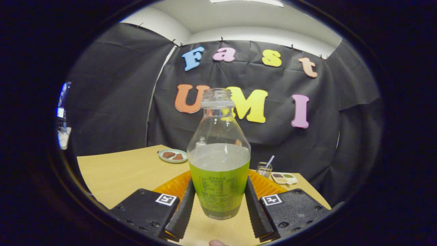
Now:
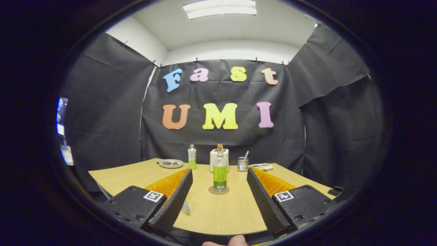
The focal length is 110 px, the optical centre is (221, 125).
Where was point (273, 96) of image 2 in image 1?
[312, 91]
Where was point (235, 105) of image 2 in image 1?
[265, 93]
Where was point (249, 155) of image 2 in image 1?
[273, 161]
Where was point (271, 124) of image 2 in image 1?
[306, 124]
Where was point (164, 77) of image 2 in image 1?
[183, 55]
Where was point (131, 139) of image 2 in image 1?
[138, 121]
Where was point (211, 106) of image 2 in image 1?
[235, 90]
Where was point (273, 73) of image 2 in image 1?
[312, 65]
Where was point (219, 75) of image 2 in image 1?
[247, 56]
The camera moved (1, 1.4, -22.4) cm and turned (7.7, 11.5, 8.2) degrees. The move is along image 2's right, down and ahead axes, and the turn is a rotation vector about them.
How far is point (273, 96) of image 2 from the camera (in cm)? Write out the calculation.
Same point in image 1: (312, 91)
Lens distortion: too large to triangulate
Depth by eye: about 101.6 cm
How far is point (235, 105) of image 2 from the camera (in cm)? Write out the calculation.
Same point in image 1: (265, 93)
Lens distortion: too large to triangulate
Depth by eye: about 107.1 cm
